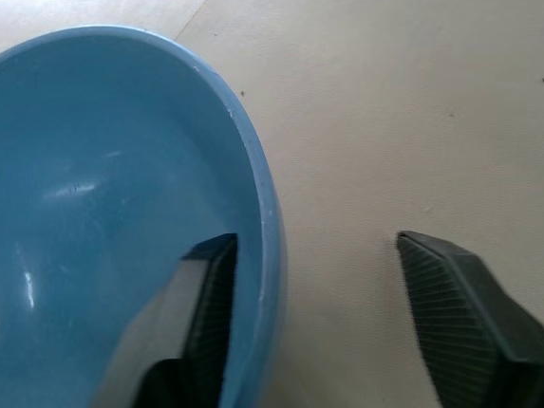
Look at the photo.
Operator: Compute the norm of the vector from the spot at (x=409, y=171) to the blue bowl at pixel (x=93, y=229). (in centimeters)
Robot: 11.5 centimeters
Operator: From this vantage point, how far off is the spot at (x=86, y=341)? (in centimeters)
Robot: 13.8 centimeters
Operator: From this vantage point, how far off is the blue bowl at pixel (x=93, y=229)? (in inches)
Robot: 5.6 inches
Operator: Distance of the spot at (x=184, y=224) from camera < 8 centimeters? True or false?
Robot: false
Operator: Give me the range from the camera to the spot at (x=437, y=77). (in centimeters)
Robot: 12.4 centimeters
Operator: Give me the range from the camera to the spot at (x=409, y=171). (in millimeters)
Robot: 116 millimeters
